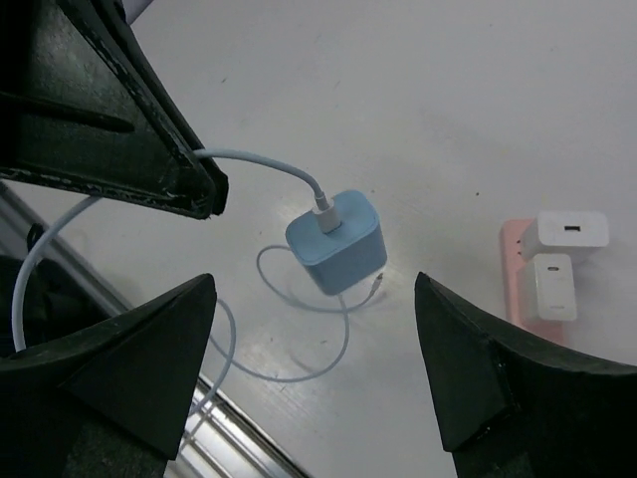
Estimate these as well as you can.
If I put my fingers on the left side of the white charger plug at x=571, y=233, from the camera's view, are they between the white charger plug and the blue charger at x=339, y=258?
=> yes
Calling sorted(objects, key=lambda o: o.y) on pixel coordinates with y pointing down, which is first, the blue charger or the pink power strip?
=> the blue charger
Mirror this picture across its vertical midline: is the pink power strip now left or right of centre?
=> left
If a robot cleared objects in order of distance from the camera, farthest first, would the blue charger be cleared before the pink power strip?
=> no
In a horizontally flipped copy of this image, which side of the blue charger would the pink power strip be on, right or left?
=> left
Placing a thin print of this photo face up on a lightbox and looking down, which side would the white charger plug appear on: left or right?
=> right
